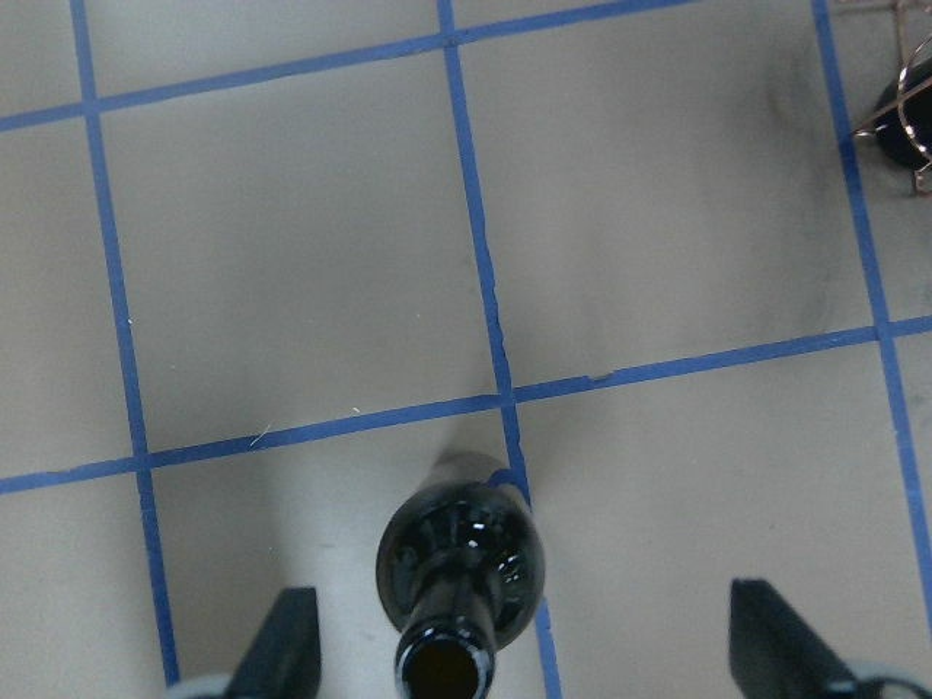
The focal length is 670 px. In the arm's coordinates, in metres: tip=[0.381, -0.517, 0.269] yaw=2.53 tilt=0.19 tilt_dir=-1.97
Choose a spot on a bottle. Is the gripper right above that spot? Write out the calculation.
Bottle: at (460, 554)
Spot straight below the gripper: (512, 518)
Offset right in the image ≈ -0.020 m
Offset up in the image ≈ -0.010 m
Image right, in the arm's axes = (cos(yaw), sin(yaw)) = (cos(2.53), sin(2.53)) = (-0.819, 0.574)
Image up, in the arm's axes = (-sin(yaw), cos(yaw)) = (-0.574, -0.819)
Move = offset right × image right + offset up × image up = -0.020 × (-0.819, 0.574) + (-0.010) × (-0.574, -0.819) = (0.022, -0.003) m
New position = tip + move = (0.381, -0.517) + (0.022, -0.003) = (0.403, -0.520) m
Length of the move = √(0.022² + (-0.003)²) = 0.022 m
Lined up (within 0.02 m)? 0.022 ≥ 0.02, so no
